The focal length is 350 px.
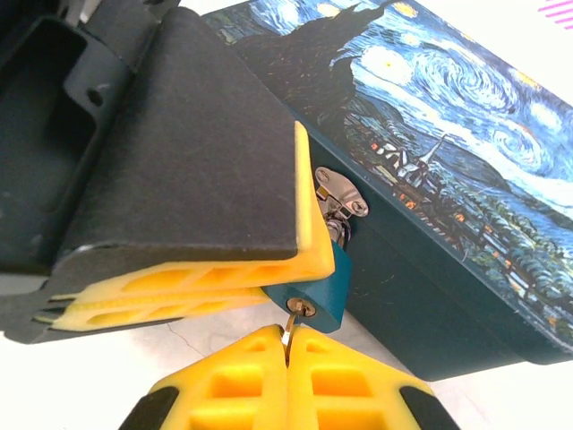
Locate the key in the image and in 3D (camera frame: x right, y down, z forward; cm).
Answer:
[290,331], at (0.2, 2.9, 8.9)

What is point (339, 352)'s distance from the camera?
0.077m

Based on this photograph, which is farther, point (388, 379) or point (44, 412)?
point (44, 412)

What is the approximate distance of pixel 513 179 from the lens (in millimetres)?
132

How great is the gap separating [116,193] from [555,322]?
125 mm

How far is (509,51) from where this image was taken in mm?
328

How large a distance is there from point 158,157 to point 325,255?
0.046 m

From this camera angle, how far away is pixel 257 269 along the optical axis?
0.072m

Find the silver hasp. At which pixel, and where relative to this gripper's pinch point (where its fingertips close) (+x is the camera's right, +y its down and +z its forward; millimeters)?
[342, 195], offset (20, -42, 32)

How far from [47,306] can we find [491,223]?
127 millimetres

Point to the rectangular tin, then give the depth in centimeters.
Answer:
(447, 134), 13.7 centimeters

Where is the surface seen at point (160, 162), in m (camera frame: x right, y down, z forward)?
(-0.017, -0.008, 0.049)

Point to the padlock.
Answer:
(321, 289)

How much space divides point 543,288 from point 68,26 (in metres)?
0.138

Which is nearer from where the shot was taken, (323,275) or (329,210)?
(323,275)

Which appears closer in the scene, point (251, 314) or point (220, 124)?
point (220, 124)

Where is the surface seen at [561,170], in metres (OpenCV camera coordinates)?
(0.112, -0.018, 0.139)

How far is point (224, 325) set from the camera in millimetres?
159

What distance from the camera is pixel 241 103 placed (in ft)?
0.228

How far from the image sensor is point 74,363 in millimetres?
140

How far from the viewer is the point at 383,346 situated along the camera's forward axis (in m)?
0.169
